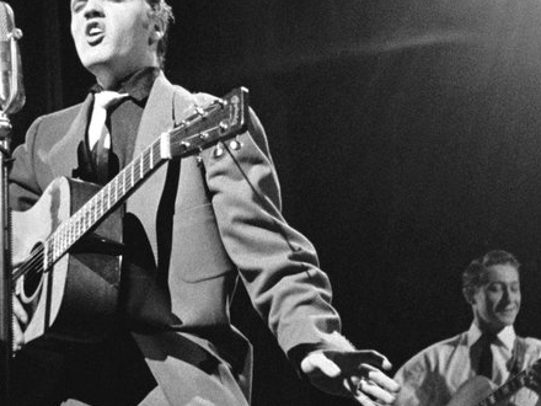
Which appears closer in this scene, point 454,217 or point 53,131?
point 53,131

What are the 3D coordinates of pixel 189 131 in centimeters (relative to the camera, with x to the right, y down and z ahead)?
(-16, -15, 256)

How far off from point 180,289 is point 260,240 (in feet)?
0.67

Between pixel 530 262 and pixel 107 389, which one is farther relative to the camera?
pixel 530 262

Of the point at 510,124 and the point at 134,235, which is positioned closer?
the point at 134,235

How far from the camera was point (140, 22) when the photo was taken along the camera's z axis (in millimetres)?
3125

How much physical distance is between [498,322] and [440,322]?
0.43 meters

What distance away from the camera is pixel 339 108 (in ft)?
21.7

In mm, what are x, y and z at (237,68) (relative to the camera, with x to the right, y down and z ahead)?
(-157, -669, 6239)

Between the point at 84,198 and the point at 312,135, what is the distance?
12.7 feet

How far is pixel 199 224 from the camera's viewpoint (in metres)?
2.75

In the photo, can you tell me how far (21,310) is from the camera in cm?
266

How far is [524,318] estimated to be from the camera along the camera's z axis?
614 centimetres

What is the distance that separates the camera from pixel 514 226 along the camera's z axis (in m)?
6.33

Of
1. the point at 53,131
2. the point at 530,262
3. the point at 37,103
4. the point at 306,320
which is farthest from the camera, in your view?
the point at 530,262

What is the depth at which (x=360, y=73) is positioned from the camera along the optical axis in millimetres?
6662

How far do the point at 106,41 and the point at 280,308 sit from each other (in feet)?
3.02

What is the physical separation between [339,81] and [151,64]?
3584mm

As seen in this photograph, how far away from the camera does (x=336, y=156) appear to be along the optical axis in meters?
6.55

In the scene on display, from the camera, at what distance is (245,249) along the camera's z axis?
2.66 meters

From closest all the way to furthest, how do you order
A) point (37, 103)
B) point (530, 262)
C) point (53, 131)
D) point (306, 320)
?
1. point (306, 320)
2. point (53, 131)
3. point (37, 103)
4. point (530, 262)

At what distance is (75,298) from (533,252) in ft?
13.4

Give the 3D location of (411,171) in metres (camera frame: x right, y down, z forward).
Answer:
(0.75, -0.17, 6.56)
